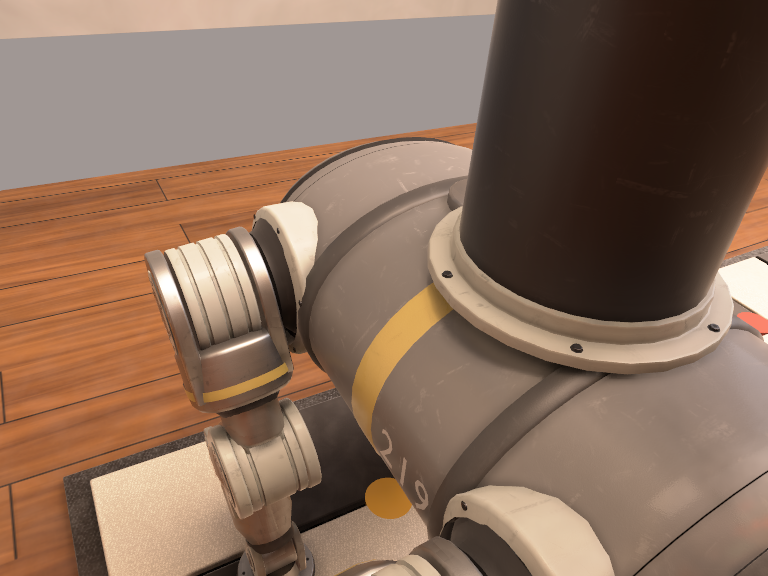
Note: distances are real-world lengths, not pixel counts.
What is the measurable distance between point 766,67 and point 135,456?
0.94m

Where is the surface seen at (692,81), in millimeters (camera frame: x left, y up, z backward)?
(-131, 88, -264)

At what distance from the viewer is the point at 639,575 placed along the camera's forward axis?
27.8 cm

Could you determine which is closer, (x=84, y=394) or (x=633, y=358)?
(x=633, y=358)

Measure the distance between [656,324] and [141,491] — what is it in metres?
0.78

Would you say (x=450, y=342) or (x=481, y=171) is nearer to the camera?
(x=481, y=171)

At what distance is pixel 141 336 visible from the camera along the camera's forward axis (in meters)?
1.19

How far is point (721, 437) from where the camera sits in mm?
307

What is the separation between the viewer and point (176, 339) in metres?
0.47

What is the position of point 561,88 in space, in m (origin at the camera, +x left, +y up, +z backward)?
(-0.083, 0.093, -0.288)

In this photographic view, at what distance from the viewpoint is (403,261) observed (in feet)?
1.46

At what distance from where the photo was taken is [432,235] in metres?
0.43

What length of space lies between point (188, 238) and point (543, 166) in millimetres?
1293

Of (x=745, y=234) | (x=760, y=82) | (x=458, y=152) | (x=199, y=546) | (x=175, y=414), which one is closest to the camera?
(x=760, y=82)

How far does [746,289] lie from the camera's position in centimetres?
142.6

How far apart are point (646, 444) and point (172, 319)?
0.33m

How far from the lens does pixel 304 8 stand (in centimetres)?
317.6

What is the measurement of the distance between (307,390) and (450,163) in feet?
2.17

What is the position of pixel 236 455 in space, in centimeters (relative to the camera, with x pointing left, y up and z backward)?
(12.2, -13.9, -51.3)

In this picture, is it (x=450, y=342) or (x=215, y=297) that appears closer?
(x=450, y=342)

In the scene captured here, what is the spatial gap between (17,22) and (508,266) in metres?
3.00

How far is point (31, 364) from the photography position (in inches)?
43.60

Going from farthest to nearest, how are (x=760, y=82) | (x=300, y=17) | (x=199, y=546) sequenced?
(x=300, y=17) > (x=199, y=546) > (x=760, y=82)
